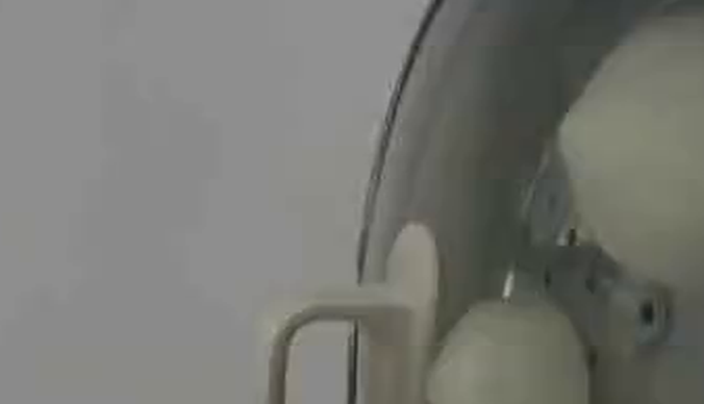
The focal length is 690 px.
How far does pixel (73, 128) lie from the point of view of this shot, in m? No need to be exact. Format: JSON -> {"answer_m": 0.49}
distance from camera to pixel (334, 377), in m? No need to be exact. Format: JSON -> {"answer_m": 0.56}
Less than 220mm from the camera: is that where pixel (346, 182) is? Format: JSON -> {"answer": false}
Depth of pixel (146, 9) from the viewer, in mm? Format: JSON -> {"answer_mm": 497}
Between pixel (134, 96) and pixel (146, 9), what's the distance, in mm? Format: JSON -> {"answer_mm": 63}
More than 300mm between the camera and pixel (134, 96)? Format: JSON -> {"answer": true}
